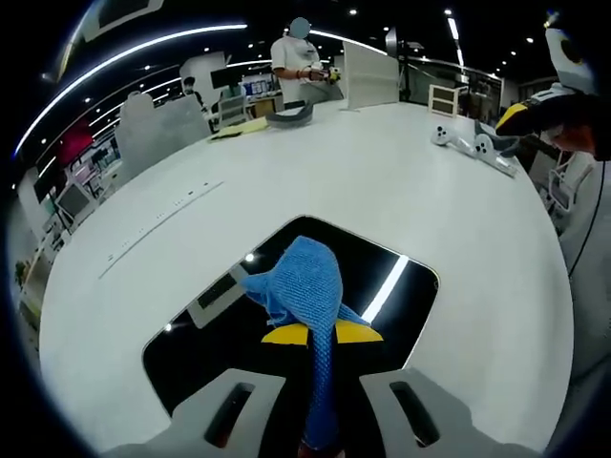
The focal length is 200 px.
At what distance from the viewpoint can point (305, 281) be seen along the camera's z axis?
11.5 centimetres

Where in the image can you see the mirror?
[401,297]

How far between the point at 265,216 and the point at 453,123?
3.228ft

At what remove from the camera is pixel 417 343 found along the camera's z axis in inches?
4.42

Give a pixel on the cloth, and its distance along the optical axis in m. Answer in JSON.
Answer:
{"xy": [302, 285], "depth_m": 0.114}

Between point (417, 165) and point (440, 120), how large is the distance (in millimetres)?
681

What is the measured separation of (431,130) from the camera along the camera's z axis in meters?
0.530

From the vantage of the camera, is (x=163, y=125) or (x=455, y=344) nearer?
(x=455, y=344)

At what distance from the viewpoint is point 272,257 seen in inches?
7.12

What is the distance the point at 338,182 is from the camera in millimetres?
279

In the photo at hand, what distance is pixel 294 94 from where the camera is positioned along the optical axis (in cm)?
118.8

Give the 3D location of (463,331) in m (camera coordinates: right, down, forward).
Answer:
(0.111, 0.074, 0.109)

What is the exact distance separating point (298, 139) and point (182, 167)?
1.123ft

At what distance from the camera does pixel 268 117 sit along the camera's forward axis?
56.9cm

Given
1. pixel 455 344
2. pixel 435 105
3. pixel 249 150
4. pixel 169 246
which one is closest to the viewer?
pixel 455 344

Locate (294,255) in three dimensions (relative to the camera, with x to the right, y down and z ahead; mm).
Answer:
(-15, 14, 135)

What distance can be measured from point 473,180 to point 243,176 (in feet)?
1.354

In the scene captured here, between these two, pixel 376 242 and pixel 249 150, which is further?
pixel 249 150

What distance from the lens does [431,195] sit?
0.792 ft
